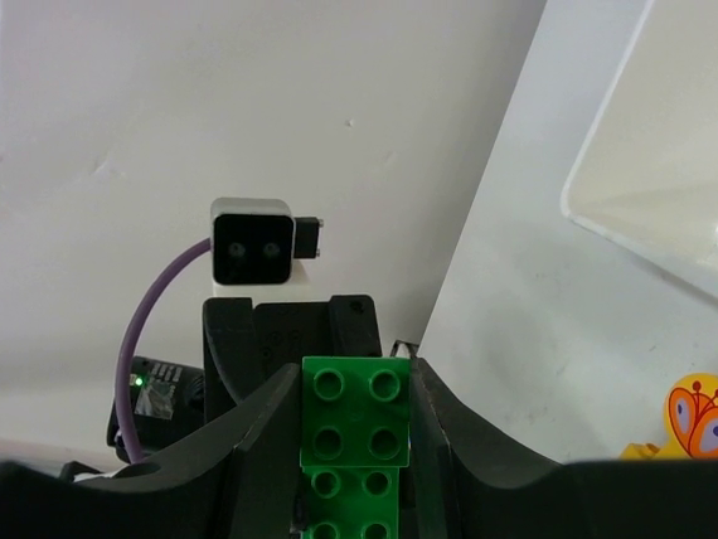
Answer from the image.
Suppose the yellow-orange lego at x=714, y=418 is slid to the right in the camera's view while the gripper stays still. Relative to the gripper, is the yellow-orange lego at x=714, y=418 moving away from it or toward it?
away from it
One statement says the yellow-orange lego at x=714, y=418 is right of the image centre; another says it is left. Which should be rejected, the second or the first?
the second
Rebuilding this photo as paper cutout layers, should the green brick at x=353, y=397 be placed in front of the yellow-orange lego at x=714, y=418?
yes
